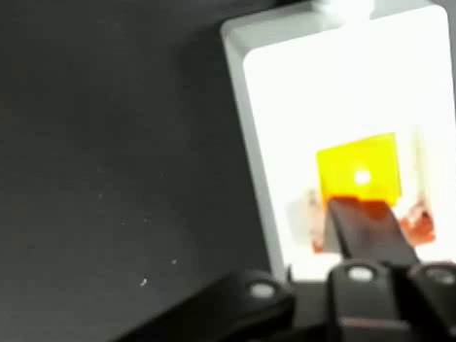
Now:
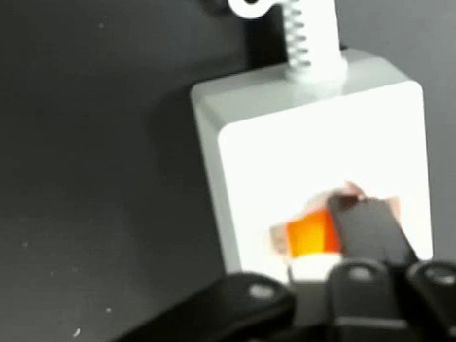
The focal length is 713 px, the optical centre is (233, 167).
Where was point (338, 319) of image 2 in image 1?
on the gripper
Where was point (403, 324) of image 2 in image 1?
on the gripper
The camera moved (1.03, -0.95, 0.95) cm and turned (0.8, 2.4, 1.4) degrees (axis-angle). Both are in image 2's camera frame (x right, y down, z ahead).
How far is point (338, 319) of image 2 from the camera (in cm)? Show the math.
In image 1: it moves with the camera, so can't triangulate
Estimated depth ~ 10.8 cm
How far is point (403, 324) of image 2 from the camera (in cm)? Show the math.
In image 1: it moves with the camera, so can't triangulate
Estimated depth ~ 10.6 cm
